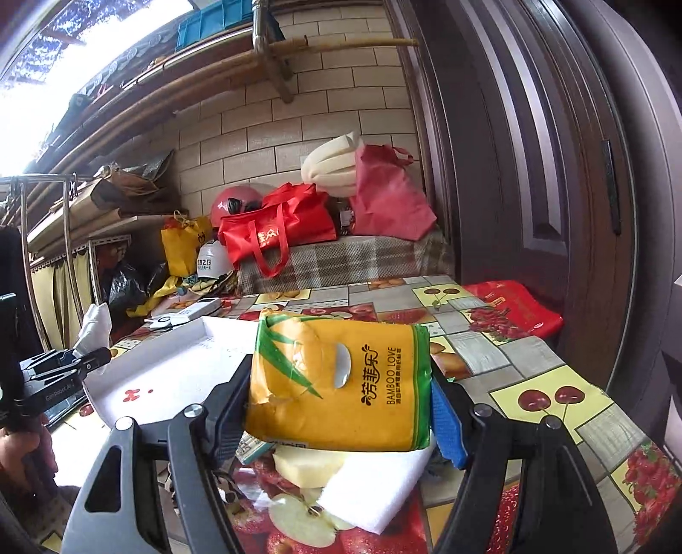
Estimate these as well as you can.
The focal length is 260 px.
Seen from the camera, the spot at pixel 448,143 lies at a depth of 73cm.
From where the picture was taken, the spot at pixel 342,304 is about 61cm away.
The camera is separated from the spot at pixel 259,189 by 100cm.
